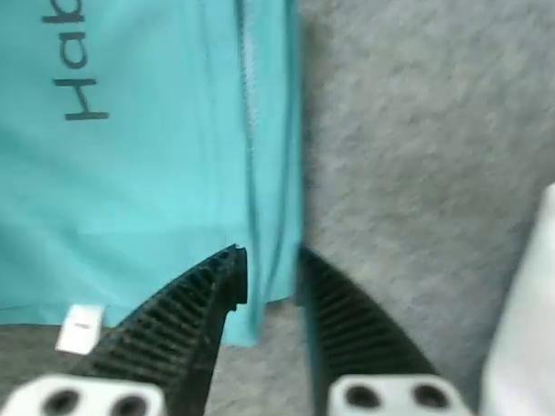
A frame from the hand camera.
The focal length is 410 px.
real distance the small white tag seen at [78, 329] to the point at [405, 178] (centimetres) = 16
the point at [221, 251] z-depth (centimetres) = 13
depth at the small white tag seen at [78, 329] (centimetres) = 19
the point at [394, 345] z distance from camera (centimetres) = 9
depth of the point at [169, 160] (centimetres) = 17
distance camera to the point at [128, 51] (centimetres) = 16
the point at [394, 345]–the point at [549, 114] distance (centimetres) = 13
